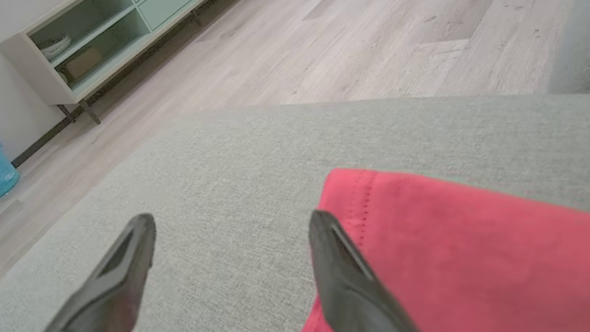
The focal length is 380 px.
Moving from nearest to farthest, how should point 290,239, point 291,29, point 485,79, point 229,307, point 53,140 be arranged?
1. point 229,307
2. point 290,239
3. point 485,79
4. point 291,29
5. point 53,140

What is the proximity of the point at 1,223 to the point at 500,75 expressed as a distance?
1794mm

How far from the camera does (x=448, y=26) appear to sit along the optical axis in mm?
1168

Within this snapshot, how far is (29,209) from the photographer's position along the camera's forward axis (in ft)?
4.539

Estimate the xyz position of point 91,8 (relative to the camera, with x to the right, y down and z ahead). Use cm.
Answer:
(-107.9, -84.8, 193.1)

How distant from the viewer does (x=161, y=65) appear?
2066 millimetres

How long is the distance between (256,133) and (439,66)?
79.8 cm

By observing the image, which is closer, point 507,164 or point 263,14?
point 507,164

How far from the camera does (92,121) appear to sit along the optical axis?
6.010ft

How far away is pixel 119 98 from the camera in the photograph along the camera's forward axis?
76.77 inches

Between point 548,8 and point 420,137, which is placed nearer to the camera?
point 420,137

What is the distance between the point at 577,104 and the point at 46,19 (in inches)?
75.67

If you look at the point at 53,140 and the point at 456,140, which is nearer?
the point at 456,140

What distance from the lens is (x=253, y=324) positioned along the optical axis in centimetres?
19.5

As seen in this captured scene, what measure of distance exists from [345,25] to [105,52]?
131.3cm

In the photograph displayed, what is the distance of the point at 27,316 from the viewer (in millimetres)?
277

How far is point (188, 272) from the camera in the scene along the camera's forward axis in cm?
24.2

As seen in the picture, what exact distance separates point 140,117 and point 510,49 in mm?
1323

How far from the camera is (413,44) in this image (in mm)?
1165

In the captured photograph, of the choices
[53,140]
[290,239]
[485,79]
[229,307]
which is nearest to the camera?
[229,307]

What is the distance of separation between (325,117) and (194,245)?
0.557 ft

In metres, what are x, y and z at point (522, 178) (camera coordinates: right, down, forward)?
(0.116, 0.007, 0.218)

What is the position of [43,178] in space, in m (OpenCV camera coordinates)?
(-1.126, 0.051, 1.555)
